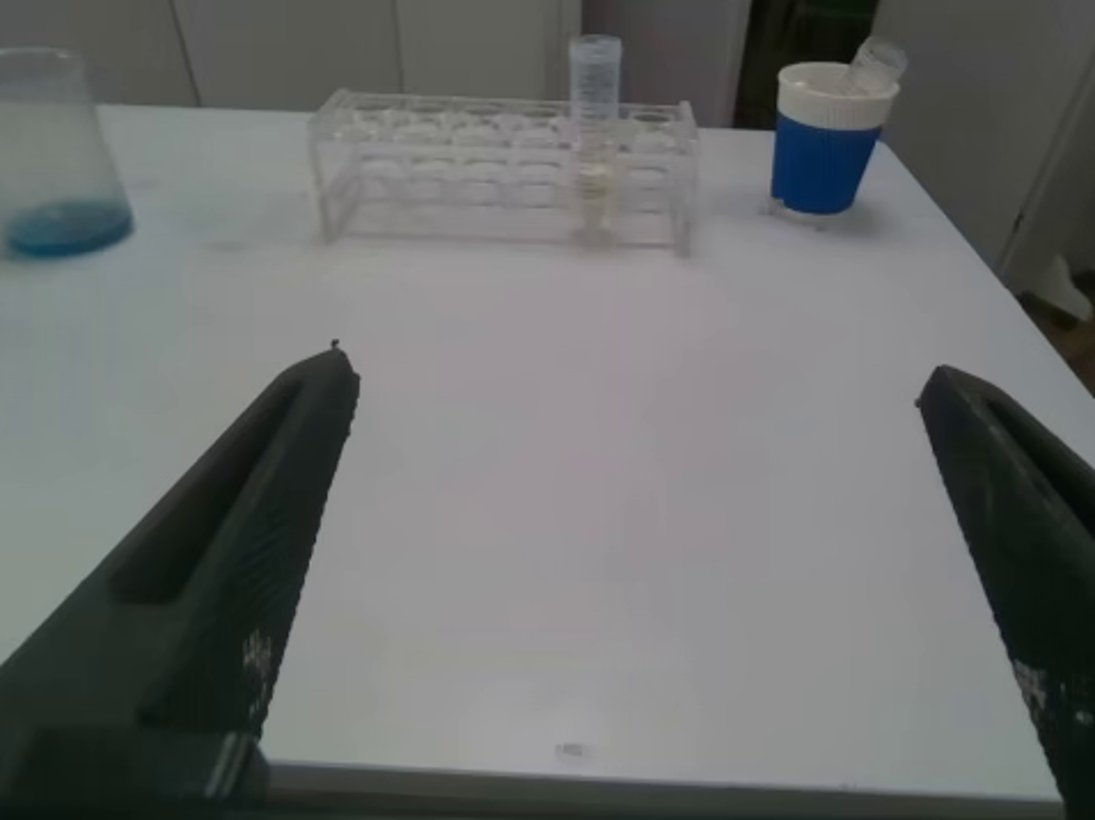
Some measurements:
Operator: So that the arms' paths don't cross, which object should the left-hand arm in the image handle, the emptied graduated tube or the blue-and-white paper cup?
Robot: the emptied graduated tube
Operator: Which vertical rule-of-thirds line is the blue-and-white paper cup farther from: right or left?
Robot: left
